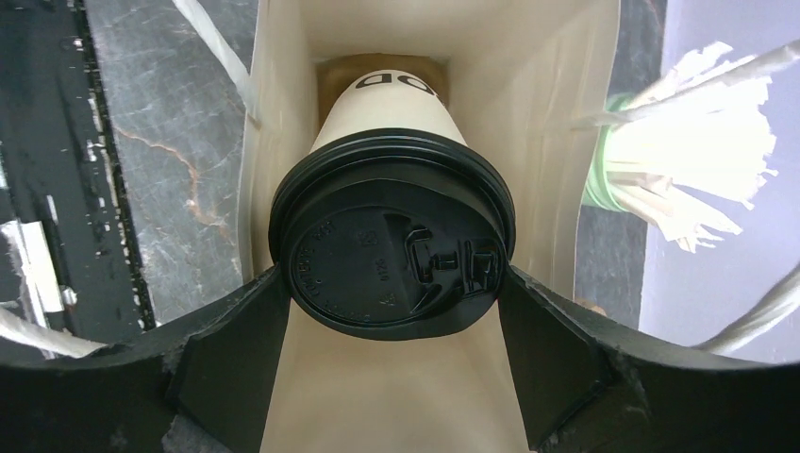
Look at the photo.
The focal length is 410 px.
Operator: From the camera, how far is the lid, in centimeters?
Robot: ~12.6 cm.
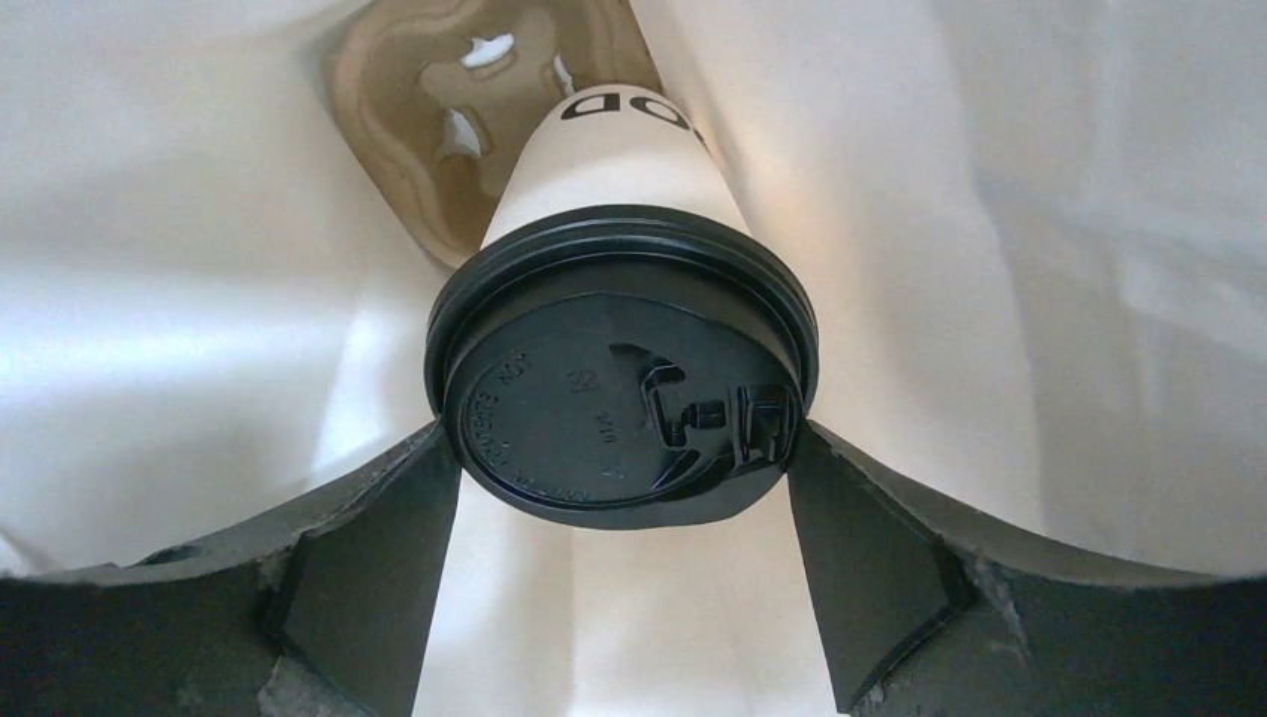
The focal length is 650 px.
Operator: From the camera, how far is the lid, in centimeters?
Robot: ~12.6 cm.
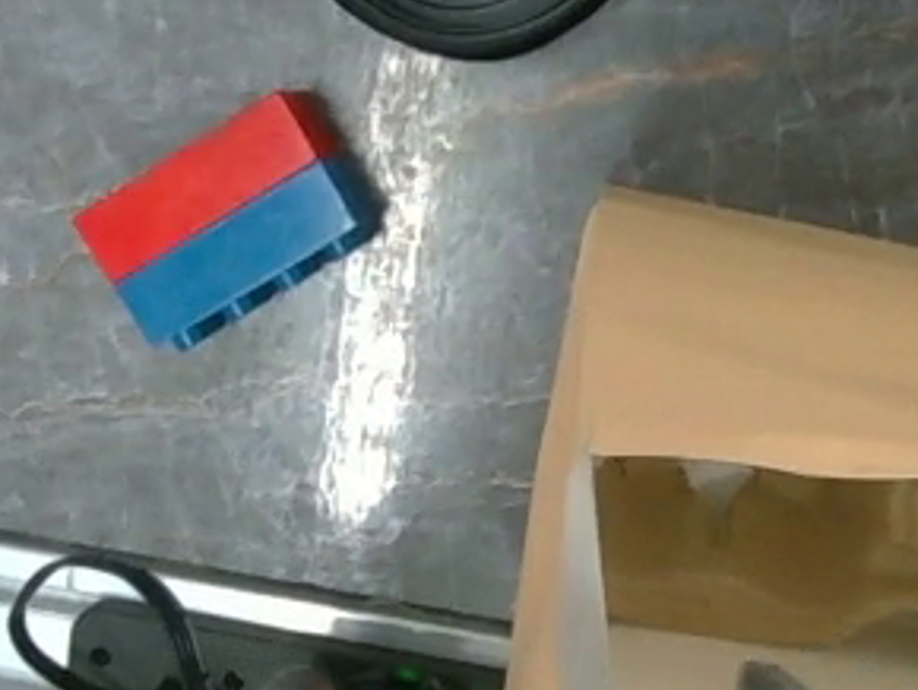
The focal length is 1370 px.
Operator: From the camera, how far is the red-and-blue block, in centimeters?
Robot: ~34.3 cm.
